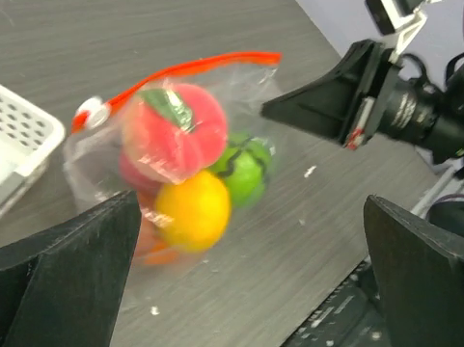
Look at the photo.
Question: Distance from the jaw tips to the red fruit at (176, 129) along the approach axis, in centimeters? Round it. Answer in JSON.
Answer: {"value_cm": 11}

Question: Straight-line distance, gripper fingertips to the yellow fruit at (193, 208), in centimeters? Round it. Answer in JSON.
Answer: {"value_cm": 18}

Question: How much does the wrist need to advance for the fingertips to be even with the white slotted basket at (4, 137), in centimeters? Round it. Answer in JSON.
Answer: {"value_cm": 19}

Question: What distance is the green fruit at (242, 166) from the robot's fingertips, in centimeters? Round it. Answer in JSON.
Answer: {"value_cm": 21}

Question: Operator question: is the red fruit at (176, 129) on the right of the gripper? Answer in JSON.
Answer: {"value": false}

